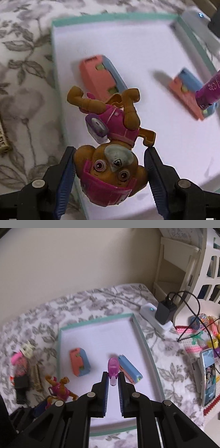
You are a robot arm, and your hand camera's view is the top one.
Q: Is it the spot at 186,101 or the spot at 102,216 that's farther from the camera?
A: spot at 186,101
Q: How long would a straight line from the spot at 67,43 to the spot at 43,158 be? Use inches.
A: 6.5
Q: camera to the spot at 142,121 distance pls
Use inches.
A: 8.1
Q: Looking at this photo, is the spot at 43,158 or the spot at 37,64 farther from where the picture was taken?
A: spot at 37,64
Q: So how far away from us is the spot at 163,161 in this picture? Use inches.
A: 7.5
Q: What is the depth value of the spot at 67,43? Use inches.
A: 9.5
